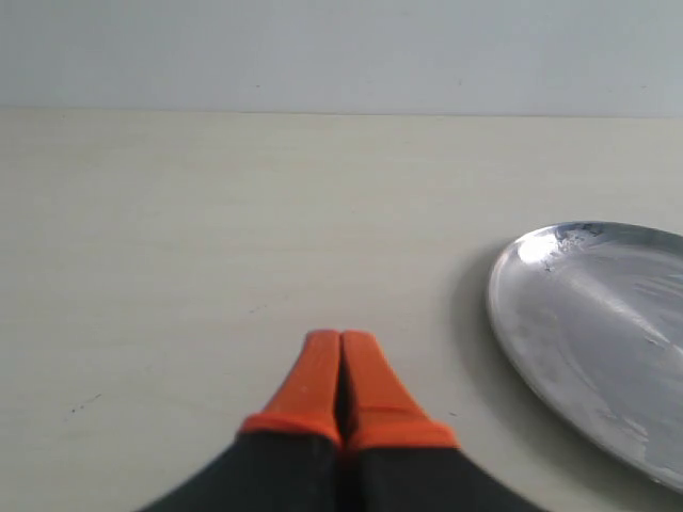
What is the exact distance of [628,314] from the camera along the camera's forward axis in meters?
0.375

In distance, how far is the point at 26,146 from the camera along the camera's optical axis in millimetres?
537

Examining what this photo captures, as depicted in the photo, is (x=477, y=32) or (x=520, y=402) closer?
(x=520, y=402)

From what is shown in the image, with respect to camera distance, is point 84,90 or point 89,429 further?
point 84,90

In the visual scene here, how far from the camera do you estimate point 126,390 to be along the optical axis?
0.304m

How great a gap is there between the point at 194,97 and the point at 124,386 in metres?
0.401

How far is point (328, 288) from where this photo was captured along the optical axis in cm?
38.5

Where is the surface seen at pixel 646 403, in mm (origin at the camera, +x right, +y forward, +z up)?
(180, 312, -101)

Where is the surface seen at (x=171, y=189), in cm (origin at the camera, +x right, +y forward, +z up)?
(-15.5, 48.5, 4.0)

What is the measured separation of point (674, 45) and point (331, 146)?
439mm

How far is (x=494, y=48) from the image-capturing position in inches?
24.35

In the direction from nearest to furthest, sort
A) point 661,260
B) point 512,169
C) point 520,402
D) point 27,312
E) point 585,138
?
1. point 520,402
2. point 27,312
3. point 661,260
4. point 512,169
5. point 585,138

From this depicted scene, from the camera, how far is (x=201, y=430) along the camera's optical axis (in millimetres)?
286

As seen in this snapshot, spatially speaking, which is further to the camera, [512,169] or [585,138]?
[585,138]

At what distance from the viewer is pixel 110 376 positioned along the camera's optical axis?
0.312m

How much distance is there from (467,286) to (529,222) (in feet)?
0.393

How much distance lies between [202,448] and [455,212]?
0.988 feet

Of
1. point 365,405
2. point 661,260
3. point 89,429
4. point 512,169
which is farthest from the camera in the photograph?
point 512,169

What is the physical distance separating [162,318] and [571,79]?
1.841 feet

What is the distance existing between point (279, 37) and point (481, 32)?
0.231 meters

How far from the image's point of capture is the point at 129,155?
0.534 m

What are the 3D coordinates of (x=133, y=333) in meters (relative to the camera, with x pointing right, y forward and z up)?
(-0.132, 0.340, -0.065)

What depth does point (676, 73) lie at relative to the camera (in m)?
0.664
